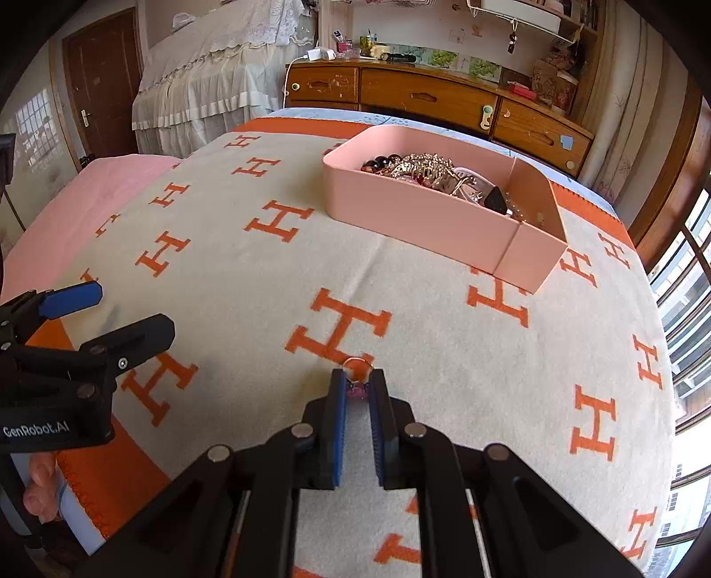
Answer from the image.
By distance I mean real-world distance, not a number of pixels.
measured distance the spot at <268, 135> to the spot at <383, 505> = 43.2 cm
the spot at <365, 95> distance from viewpoint = 77.5 cm
the spot at <383, 505> camera depth = 9.5 cm
